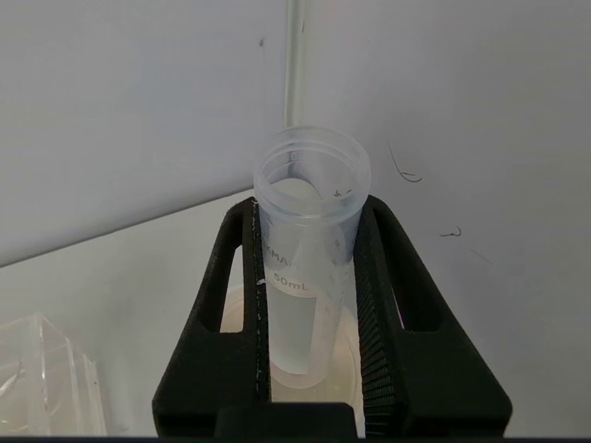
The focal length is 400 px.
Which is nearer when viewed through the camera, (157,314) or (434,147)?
(434,147)

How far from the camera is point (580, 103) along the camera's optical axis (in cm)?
12.4

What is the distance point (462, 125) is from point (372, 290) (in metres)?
0.090

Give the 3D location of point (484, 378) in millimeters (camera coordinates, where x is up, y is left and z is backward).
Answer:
(-36, -43, -93)

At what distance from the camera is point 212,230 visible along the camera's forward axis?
0.313m

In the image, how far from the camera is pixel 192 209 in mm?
326

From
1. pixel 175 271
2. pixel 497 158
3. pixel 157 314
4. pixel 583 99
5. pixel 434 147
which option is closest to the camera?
pixel 583 99

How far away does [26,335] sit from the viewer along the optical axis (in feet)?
0.598

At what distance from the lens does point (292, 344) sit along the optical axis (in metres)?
0.186

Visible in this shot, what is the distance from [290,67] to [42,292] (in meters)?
0.238

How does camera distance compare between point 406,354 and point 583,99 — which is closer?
point 406,354

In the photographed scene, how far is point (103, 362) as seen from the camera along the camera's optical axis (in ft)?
0.802

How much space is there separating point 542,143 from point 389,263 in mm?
66

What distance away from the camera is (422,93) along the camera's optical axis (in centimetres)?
18.4

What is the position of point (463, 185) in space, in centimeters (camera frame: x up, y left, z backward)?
(1.6, -7.3, -17.9)

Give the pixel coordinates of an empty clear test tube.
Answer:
(308, 247)

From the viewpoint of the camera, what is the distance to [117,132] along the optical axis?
0.257m

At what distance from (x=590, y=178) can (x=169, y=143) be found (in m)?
0.243
